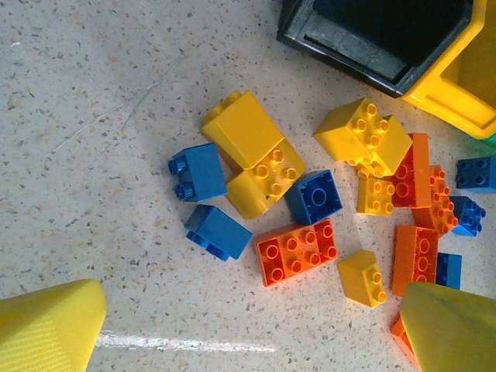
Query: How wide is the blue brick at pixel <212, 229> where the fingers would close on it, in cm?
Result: 4.0
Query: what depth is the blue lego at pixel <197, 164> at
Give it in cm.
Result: 17.3
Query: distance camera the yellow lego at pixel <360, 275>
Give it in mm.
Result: 229
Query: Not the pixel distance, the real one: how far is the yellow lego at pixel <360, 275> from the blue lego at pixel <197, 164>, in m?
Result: 0.151
